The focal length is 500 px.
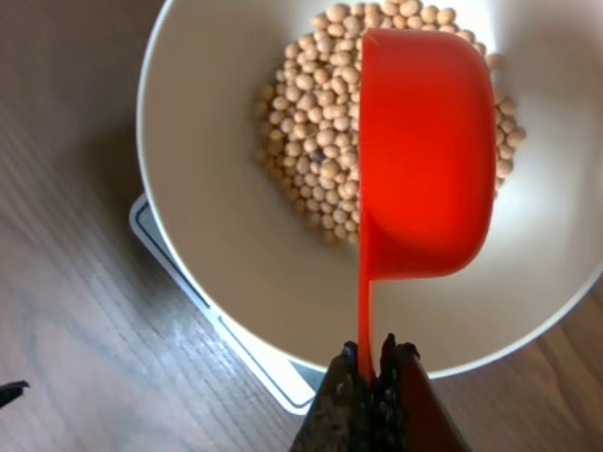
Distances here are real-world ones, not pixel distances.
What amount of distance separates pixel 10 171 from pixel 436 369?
287 millimetres

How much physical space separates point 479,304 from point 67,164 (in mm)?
253

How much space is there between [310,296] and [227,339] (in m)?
0.101

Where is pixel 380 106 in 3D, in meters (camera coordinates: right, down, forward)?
(0.015, -0.022, 0.092)

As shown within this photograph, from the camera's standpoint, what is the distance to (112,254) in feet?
1.043

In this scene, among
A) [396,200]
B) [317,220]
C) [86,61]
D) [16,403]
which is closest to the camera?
[396,200]

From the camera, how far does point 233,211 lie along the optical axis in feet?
0.702

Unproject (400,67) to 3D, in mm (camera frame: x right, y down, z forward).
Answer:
(19, -31, 94)

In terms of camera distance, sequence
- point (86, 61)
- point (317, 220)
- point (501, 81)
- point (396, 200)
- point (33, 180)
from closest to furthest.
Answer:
point (396, 200) < point (501, 81) < point (317, 220) < point (86, 61) < point (33, 180)

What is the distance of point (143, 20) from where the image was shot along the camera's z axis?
0.286 metres

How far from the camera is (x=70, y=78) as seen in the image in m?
0.305

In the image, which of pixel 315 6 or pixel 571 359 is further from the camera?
pixel 571 359

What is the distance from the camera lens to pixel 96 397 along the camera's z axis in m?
0.341

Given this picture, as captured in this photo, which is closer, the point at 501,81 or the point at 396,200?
the point at 396,200

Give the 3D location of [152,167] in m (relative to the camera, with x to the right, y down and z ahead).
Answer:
(-0.052, -0.021, 0.185)

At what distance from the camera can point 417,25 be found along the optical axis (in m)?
0.203

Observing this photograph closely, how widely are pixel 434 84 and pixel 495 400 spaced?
8.93 inches

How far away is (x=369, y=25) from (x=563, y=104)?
8.5 centimetres

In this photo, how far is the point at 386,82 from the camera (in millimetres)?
93

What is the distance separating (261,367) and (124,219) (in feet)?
0.390

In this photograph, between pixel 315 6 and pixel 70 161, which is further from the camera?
pixel 70 161

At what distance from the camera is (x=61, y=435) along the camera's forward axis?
355 millimetres

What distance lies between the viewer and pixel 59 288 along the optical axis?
33.3 centimetres
